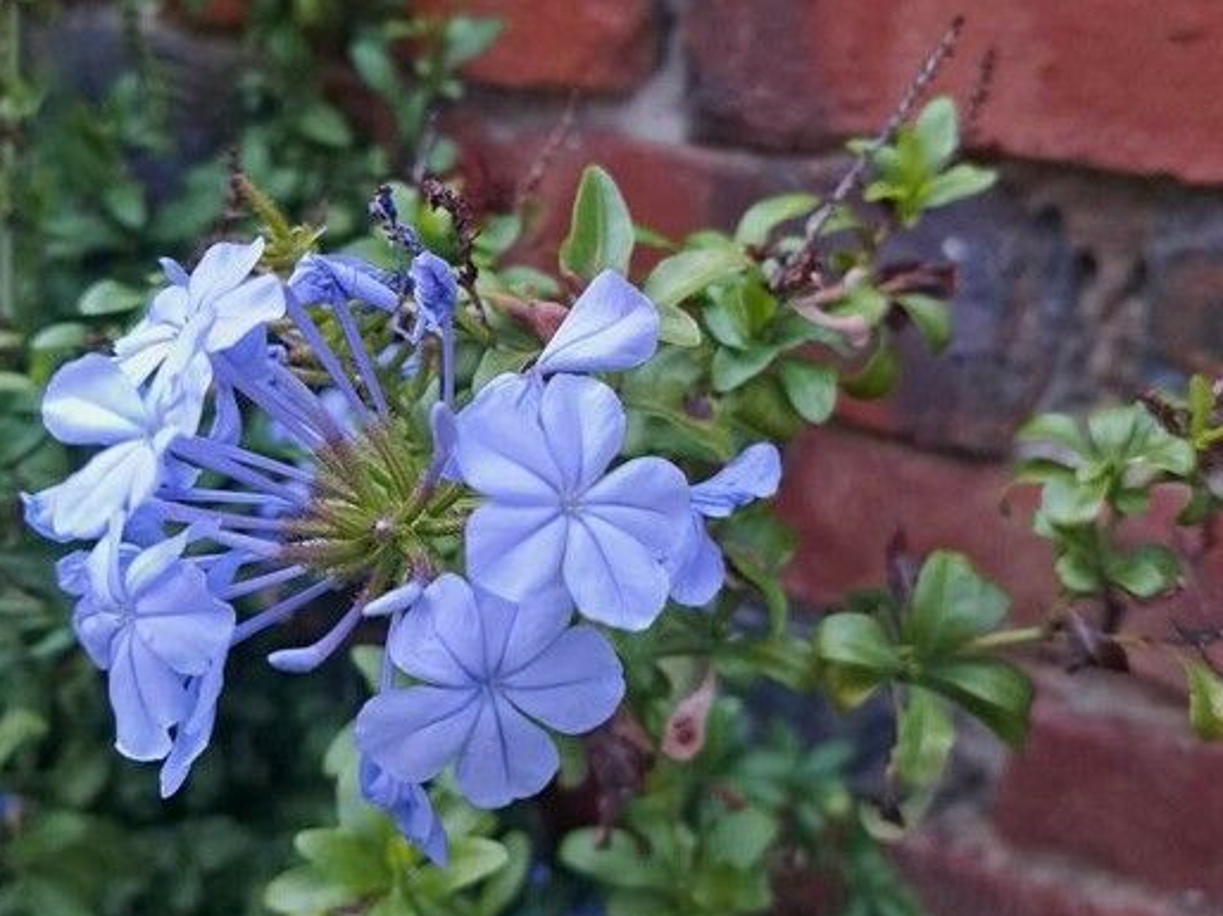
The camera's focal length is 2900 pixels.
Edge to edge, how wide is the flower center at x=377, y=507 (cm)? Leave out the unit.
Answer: 1.6
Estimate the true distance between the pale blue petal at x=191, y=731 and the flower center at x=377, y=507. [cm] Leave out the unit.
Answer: 2.9
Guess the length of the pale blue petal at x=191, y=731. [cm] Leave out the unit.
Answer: 1.4
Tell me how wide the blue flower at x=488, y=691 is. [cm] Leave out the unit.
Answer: 2.5
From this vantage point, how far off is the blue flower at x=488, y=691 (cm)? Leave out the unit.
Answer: 27.2
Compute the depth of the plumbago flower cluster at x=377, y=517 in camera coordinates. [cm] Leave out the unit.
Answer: 28.7
